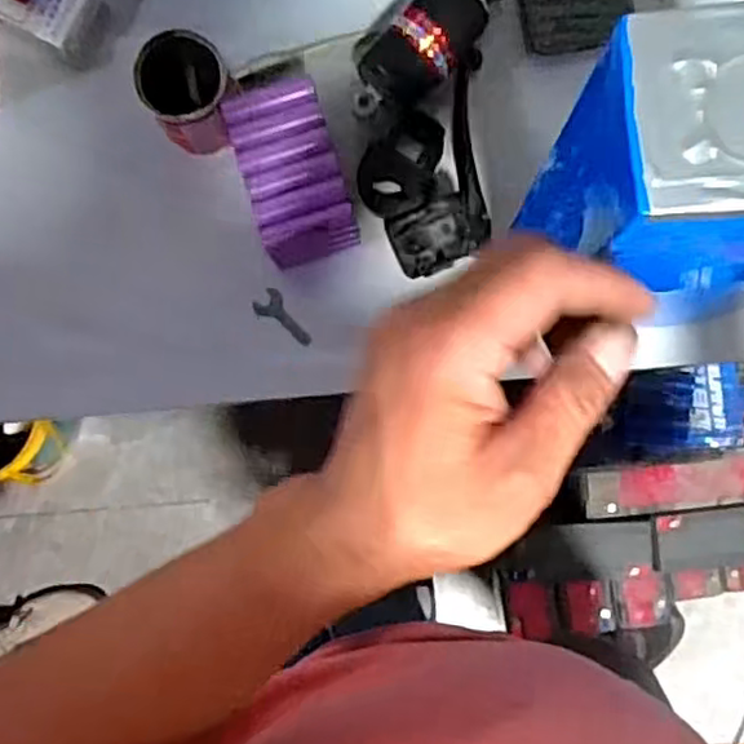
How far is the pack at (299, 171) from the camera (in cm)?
59.3
